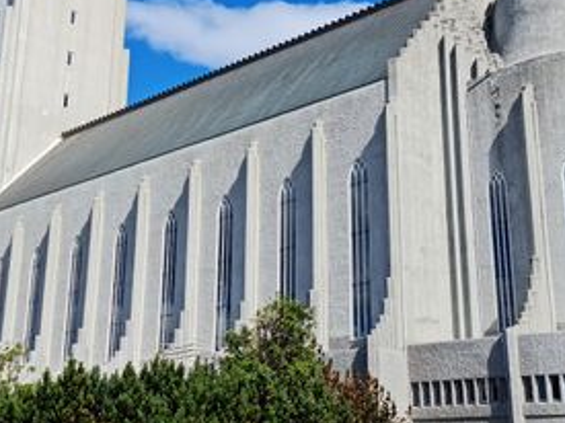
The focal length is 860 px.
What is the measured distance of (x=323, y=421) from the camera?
22.2m

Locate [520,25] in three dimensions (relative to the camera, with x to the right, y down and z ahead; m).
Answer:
(10.80, -8.42, 38.20)

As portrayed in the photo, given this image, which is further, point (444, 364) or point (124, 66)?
point (124, 66)

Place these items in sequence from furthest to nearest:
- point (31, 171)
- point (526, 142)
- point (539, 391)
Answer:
point (31, 171) → point (526, 142) → point (539, 391)

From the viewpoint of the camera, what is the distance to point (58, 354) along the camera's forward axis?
50.0 meters

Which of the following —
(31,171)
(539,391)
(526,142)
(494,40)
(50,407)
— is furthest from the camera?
(31,171)

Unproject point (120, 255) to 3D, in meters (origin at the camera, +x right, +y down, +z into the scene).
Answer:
(-8.82, 2.37, 48.01)

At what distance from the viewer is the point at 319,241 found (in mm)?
35615

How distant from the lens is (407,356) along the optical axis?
32.1m

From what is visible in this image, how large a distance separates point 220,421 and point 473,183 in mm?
19361

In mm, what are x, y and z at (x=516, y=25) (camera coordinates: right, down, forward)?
(10675, -8469, 38421)

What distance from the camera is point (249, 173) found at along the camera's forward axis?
39806 mm

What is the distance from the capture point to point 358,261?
3481 centimetres

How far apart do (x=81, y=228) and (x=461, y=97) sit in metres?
24.4

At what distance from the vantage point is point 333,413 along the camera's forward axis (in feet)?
74.8

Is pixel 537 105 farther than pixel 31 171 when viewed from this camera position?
No

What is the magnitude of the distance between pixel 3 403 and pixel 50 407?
1.18 meters

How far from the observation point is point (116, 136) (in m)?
56.0

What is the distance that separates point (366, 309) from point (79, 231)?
22.6 m

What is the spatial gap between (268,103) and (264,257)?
829 cm

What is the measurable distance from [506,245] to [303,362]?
40.2 feet

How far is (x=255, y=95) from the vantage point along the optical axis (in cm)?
4506

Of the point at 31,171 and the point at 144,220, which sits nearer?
the point at 144,220
